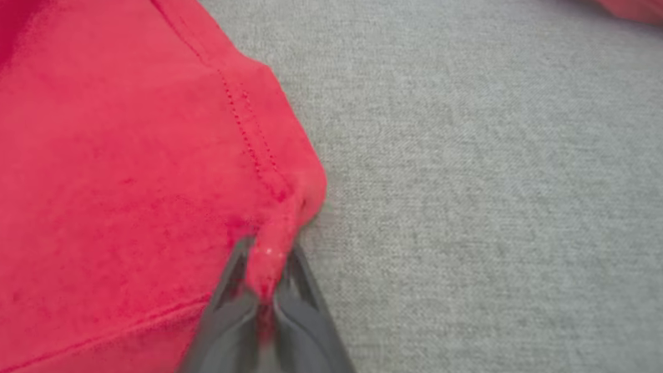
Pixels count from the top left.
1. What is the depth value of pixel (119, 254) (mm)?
Somewhere near 98 mm.
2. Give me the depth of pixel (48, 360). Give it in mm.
Around 80 mm.
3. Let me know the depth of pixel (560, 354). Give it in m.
Roughly 0.097 m from the viewpoint.
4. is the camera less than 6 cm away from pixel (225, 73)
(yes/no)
no
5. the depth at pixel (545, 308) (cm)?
Roughly 10.4 cm from the viewpoint.
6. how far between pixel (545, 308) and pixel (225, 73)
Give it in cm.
roughly 12.1 cm
